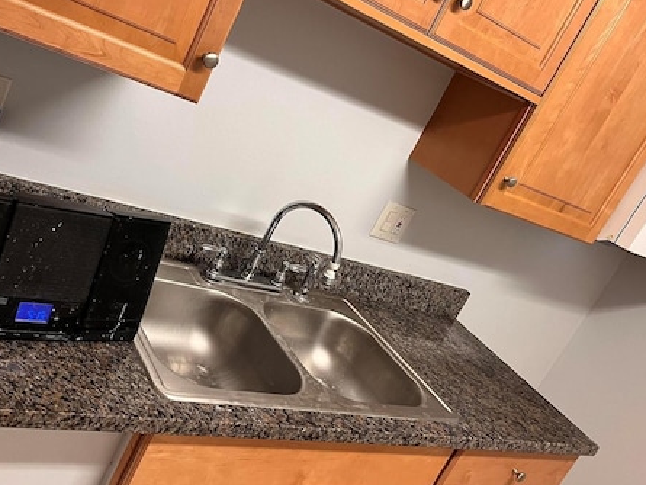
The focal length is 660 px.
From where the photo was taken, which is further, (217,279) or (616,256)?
(616,256)

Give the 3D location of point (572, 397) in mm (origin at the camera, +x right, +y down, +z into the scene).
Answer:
(966, 597, 2657)

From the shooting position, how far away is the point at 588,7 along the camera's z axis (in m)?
1.50

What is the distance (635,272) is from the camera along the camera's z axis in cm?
256

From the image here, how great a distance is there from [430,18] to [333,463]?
2.93 ft

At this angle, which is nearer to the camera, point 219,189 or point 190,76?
point 190,76

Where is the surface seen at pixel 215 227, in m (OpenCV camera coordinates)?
(-0.27, -0.04, 1.65)

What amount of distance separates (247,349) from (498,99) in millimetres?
867

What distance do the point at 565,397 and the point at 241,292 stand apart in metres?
1.64

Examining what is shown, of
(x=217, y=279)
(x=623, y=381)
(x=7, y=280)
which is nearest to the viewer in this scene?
(x=7, y=280)

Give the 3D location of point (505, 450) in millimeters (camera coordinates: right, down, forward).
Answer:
(410, 468, 1541)

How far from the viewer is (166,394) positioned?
1.08 meters

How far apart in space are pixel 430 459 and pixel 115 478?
26.3 inches

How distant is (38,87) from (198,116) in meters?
0.36

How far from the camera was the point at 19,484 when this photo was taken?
3.38ft

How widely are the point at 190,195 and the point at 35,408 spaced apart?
0.78 metres

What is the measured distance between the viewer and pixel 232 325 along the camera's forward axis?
5.20 ft

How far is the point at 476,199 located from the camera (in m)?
1.66

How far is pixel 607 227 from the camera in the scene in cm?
190

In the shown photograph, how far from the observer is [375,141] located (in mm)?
1808

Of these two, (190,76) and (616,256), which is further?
(616,256)

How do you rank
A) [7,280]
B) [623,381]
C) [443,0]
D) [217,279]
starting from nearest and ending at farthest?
[7,280] → [443,0] → [217,279] → [623,381]

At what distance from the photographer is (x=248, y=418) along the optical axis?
3.70 feet
